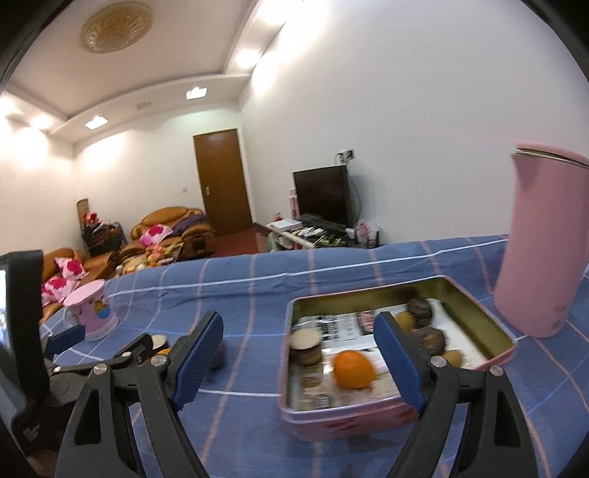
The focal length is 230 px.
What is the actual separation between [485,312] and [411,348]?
159 millimetres

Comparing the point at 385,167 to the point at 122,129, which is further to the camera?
the point at 122,129

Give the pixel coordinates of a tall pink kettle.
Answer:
(541,243)

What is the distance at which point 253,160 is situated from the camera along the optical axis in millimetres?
3726

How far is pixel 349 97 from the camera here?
51.85 inches

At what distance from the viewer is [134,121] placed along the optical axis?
2.934 m

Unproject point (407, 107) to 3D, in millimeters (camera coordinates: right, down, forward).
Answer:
(614, -809, 950)

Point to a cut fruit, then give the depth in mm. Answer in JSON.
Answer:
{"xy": [306, 346], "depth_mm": 200}

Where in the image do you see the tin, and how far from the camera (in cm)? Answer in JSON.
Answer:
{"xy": [475, 305], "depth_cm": 17.5}

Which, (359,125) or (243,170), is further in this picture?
(243,170)

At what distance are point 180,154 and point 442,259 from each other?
14.750 feet

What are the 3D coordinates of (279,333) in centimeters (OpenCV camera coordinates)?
(-2.2, 9.9, 26.7)

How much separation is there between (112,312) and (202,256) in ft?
9.960

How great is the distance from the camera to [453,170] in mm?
852

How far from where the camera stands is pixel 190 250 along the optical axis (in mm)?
3038

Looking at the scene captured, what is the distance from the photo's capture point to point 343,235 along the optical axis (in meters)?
1.565

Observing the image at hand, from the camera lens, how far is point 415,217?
1169 mm

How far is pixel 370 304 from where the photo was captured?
261 mm

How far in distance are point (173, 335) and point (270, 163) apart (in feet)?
10.203

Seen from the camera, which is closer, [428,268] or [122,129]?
[428,268]
